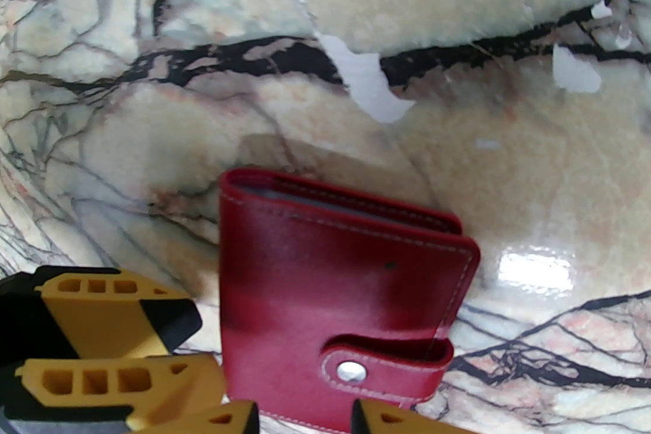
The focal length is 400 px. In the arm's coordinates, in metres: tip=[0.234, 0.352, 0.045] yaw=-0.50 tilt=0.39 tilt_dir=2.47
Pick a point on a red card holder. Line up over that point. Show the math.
Red card holder: pixel (344, 287)
Spot straight below the gripper: (350, 321)
Error right in the image ≈ -0.003 m
Error up in the image ≈ 0.012 m
Image right, in the arm's axes = (cos(yaw), sin(yaw)) = (cos(-0.50), sin(-0.50)) = (0.878, -0.479)
Image up, in the arm's axes = (-sin(yaw), cos(yaw)) = (0.479, 0.878)
Move = error right × image right + error up × image up = -0.003 × (0.878, -0.479) + 0.012 × (0.479, 0.878) = (0.003, 0.012) m
New position = tip + move = (0.234, 0.352) + (0.003, 0.012) = (0.237, 0.364) m
Length of the move = √(0.003² + 0.012²) = 0.012 m
Lined up before moving (within 0.02 m)? 0.012 < 0.02, so yes
